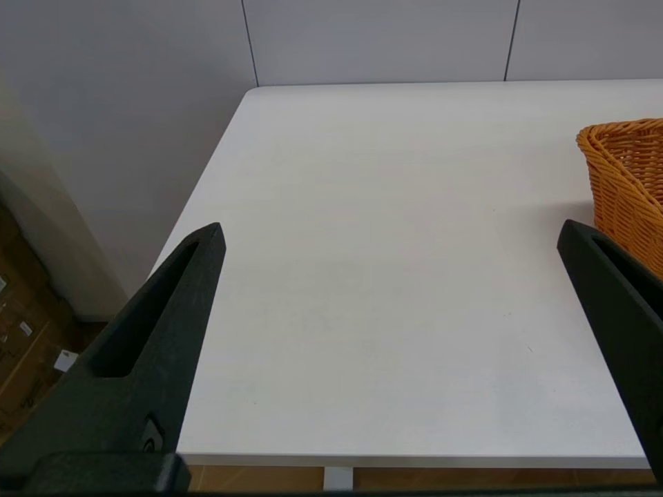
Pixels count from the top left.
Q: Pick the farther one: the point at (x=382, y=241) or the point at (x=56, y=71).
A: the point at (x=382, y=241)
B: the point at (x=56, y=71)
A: B
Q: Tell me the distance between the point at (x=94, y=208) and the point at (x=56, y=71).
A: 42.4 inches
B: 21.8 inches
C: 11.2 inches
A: C
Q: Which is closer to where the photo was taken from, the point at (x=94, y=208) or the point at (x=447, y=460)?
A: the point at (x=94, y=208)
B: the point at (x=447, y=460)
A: B
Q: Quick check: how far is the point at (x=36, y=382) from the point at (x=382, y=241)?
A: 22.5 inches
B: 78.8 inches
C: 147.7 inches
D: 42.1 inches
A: D
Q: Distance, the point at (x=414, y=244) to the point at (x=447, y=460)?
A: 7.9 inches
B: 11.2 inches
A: A
